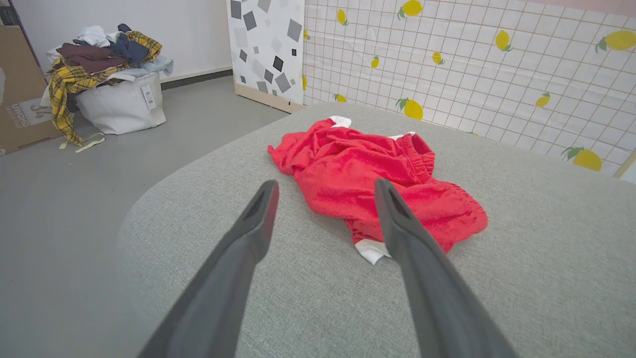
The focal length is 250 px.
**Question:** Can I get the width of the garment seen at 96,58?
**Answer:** 3.9 inches

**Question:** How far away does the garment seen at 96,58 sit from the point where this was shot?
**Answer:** 34.7 inches

